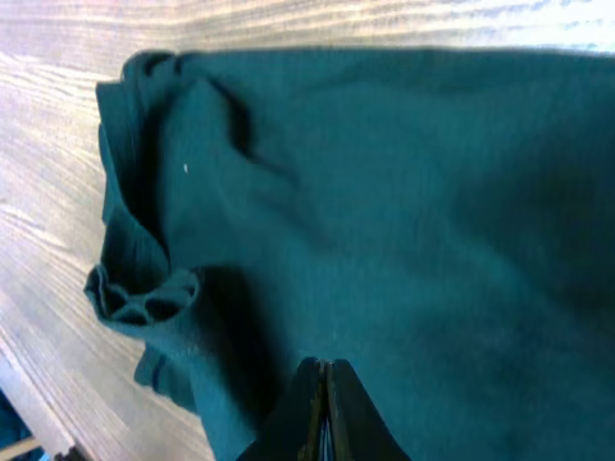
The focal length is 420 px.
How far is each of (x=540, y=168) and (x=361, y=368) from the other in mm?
114

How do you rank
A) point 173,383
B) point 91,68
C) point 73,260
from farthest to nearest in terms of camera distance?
1. point 73,260
2. point 91,68
3. point 173,383

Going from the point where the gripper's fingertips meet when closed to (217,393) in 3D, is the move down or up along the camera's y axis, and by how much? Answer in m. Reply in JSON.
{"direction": "down", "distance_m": 0.049}

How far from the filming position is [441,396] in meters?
0.17

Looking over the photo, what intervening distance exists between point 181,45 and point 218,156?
100 millimetres

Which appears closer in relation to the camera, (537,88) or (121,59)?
(537,88)

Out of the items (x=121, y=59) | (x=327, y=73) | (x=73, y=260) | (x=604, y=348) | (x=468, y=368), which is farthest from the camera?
(x=73, y=260)

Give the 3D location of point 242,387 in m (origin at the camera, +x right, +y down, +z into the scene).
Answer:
(-0.033, 0.082, 0.217)

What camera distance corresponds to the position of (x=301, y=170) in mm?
206

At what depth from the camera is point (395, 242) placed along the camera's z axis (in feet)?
0.58

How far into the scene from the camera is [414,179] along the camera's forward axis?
0.555 ft

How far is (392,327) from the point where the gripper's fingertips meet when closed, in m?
0.09

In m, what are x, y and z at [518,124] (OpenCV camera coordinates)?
(0.074, -0.037, 0.142)

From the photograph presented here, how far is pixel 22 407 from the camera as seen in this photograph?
52.9 cm

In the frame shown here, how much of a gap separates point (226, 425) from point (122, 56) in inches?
10.77

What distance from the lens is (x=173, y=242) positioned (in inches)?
10.49

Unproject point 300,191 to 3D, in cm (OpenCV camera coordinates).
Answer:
(-0.3, -1.9, 20.7)

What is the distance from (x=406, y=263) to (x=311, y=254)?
49 millimetres

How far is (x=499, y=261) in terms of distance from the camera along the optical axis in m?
0.15

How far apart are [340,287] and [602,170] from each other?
0.369ft

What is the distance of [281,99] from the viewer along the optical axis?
0.693ft

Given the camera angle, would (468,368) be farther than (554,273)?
Yes

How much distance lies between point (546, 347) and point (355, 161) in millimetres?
106

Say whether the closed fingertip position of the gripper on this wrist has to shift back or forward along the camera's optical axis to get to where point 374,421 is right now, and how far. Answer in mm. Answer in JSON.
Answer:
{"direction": "back", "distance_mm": 31}

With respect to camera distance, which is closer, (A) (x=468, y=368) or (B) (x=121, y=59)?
(A) (x=468, y=368)

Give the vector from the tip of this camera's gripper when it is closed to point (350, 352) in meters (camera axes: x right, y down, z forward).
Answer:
(0.017, 0.023, 0.100)

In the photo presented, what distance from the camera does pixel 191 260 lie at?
260 millimetres
